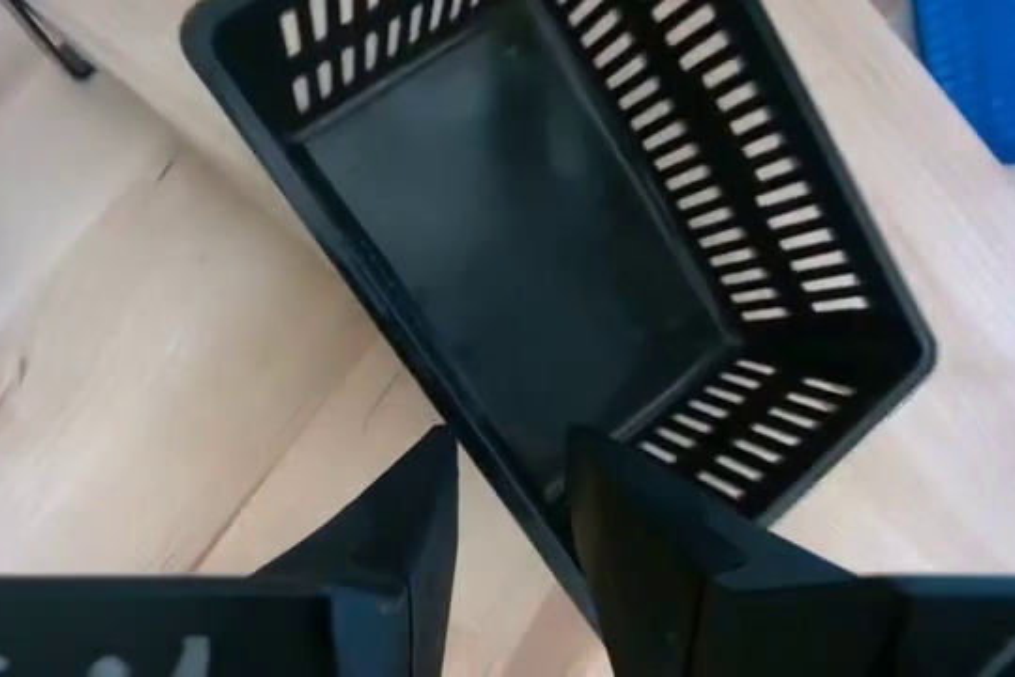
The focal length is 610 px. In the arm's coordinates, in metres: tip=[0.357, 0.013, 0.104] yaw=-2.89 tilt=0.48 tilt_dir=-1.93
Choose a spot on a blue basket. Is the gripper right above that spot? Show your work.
Blue basket: at (995, 53)
Spot straight below the gripper: (400, 402)
Offset right in the picture ~ 0.284 m
Offset up in the picture ~ 0.161 m
Picture right, in the arm's axes = (cos(yaw), sin(yaw)) = (cos(-2.89), sin(-2.89)) = (-0.969, -0.249)
Picture up, in the arm's axes = (-sin(yaw), cos(yaw)) = (0.249, -0.969)
Move = offset right * picture right + offset up * picture up = 0.284 * (-0.969, -0.249) + 0.161 * (0.249, -0.969) = (-0.235, -0.227) m
New position = tip + move = (0.357, 0.013) + (-0.235, -0.227) = (0.122, -0.214) m
Length of the move = sqrt((-0.235)**2 + (-0.227)**2) = 0.327 m
Lined up (within 0.02 m)? 0.327 >= 0.02, so no
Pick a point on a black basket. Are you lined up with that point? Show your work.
Black basket: at (555, 170)
Spot straight below the gripper: (400, 402)
Offset right in the picture ~ 0.042 m
Offset up in the picture ~ 0.075 m
Picture right, in the arm's axes = (cos(yaw), sin(yaw)) = (cos(-2.89), sin(-2.89)) = (-0.969, -0.249)
Picture up, in the arm's axes = (-sin(yaw), cos(yaw)) = (0.249, -0.969)
Move = offset right * picture right + offset up * picture up = 0.042 * (-0.969, -0.249) + 0.075 * (0.249, -0.969) = (-0.022, -0.083) m
New position = tip + move = (0.357, 0.013) + (-0.022, -0.083) = (0.335, -0.070) m
Length of the move = sqrt((-0.022)**2 + (-0.083)**2) = 0.086 m
Lined up (within 0.02 m)? 0.086 >= 0.02, so no
